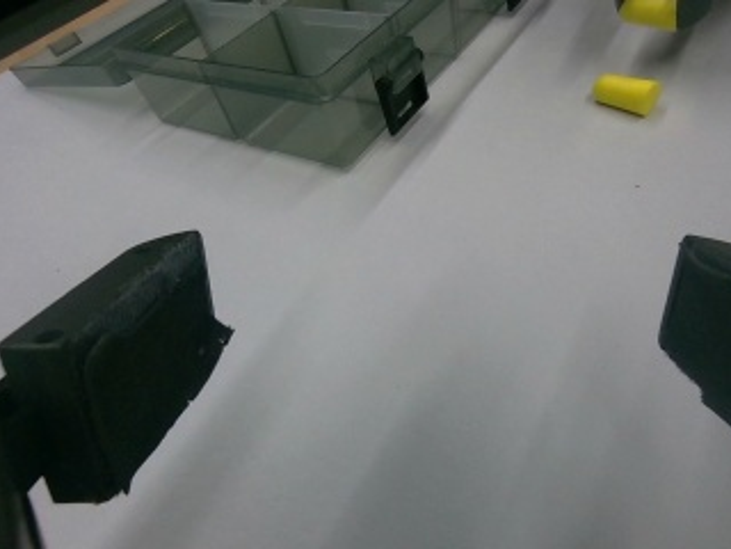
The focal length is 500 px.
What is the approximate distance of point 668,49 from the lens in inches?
8.33

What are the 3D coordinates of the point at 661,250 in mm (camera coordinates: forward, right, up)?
(145, 91, 7)

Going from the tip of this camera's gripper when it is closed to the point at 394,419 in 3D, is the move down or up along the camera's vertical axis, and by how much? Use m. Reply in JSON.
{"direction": "down", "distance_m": 0.032}

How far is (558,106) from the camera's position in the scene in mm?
201

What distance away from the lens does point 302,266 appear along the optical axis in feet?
0.57

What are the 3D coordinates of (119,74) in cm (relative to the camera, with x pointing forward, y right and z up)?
(24.9, -12.0, 9.8)

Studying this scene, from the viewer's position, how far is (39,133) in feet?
0.94

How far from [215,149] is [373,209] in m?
0.09

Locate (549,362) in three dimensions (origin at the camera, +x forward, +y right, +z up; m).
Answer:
(0.131, 0.050, -0.024)

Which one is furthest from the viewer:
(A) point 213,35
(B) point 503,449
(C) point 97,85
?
(C) point 97,85

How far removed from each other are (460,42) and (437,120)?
0.191ft

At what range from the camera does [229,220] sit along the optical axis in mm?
200

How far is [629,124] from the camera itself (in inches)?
7.27

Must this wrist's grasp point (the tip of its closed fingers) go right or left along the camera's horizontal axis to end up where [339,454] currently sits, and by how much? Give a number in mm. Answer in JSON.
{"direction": "left", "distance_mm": 25}

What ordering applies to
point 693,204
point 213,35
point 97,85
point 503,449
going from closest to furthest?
point 503,449 → point 693,204 → point 213,35 → point 97,85

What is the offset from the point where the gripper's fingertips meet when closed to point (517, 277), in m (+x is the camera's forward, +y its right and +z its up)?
(0.039, 0.029, 0.005)

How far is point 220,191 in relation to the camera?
214mm

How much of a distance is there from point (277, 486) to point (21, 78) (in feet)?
1.09

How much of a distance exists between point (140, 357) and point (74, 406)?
0.01 metres

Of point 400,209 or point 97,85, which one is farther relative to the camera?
point 97,85

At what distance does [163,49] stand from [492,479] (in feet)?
0.81

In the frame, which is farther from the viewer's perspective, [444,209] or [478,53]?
[478,53]

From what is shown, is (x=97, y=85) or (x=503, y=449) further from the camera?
(x=97, y=85)

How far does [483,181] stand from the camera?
0.597 ft

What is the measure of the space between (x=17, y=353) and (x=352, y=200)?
138 millimetres

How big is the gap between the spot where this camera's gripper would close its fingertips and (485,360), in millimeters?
33

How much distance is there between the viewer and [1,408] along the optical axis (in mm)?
64
